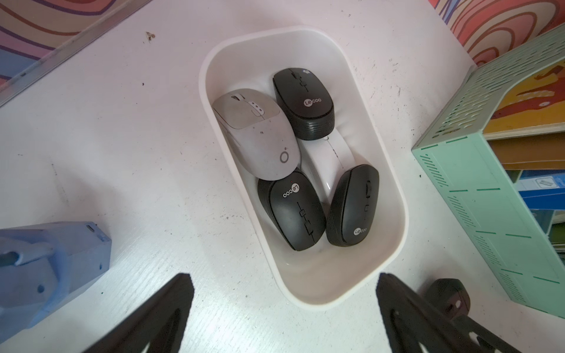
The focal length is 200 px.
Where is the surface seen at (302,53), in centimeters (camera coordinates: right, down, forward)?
(2.3, -13.4, 23.4)

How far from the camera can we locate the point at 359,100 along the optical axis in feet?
0.733

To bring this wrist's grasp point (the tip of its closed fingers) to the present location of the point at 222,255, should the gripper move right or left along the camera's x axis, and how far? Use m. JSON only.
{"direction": "left", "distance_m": 0.067}

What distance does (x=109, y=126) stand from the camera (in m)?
0.197

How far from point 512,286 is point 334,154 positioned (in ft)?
1.259

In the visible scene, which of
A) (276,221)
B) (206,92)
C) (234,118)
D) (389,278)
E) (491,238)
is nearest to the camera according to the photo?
(389,278)

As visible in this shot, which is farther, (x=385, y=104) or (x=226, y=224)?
(x=385, y=104)

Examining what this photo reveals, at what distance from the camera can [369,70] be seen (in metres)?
0.314

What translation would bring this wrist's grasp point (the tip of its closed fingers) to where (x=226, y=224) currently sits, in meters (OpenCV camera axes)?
(-0.064, 0.003, 0.125)

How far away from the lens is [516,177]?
0.821 feet

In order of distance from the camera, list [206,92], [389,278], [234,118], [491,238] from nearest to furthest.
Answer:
[389,278] < [206,92] < [234,118] < [491,238]

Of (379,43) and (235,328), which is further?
(379,43)

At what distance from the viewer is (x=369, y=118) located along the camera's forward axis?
220 mm

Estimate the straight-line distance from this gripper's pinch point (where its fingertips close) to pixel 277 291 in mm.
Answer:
154

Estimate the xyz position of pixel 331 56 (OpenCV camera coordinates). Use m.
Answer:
(0.055, -0.127, 0.228)

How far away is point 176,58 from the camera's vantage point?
22.5 cm

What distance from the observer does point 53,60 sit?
0.622 ft

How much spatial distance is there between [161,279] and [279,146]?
170 millimetres

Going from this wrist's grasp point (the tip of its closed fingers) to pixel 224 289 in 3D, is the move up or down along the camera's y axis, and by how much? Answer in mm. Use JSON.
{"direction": "down", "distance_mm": 66}

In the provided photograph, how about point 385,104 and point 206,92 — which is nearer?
point 206,92

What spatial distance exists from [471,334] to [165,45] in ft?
1.566

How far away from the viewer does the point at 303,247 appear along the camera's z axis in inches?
8.86

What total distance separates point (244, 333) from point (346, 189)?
18.1cm

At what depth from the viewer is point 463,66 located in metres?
0.396

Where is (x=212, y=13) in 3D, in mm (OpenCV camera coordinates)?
(-90, -187, 246)

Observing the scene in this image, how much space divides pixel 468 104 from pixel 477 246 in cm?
22.0

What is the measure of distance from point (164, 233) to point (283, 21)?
29.5cm
